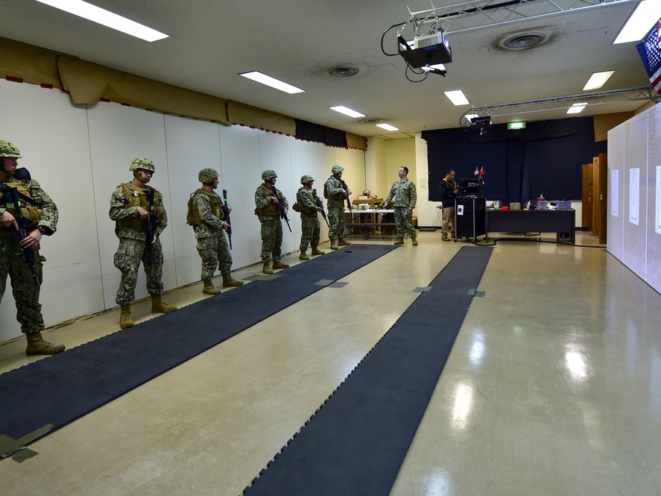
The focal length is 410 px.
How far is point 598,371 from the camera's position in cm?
287

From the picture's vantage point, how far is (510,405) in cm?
247

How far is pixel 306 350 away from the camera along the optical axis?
3.42 metres

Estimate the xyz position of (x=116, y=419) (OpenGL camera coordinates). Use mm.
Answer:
(-1303, -1043, -2452)

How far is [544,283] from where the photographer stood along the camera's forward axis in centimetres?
536

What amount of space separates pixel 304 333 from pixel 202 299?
1.91 m

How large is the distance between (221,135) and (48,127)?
2.82 metres

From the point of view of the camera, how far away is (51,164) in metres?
4.21

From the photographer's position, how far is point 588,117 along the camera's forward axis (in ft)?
34.3

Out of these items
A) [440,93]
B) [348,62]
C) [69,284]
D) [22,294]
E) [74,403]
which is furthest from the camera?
[440,93]

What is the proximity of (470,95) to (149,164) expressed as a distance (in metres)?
5.71

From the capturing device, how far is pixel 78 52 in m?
4.26

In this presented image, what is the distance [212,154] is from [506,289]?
470 centimetres

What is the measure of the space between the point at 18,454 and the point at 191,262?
13.4 ft

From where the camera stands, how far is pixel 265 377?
9.70 ft

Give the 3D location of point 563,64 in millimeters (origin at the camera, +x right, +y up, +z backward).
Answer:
(3201, 2522, -5759)

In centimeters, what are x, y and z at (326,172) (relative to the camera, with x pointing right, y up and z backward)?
(-11, 190, -1039)

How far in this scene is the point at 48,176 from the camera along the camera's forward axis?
164 inches

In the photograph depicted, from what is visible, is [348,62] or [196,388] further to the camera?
[348,62]

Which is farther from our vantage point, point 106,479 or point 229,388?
point 229,388

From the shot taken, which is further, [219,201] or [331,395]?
[219,201]

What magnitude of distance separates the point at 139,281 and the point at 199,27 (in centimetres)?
312

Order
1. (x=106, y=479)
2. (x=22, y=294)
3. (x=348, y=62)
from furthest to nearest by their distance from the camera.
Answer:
(x=348, y=62)
(x=22, y=294)
(x=106, y=479)
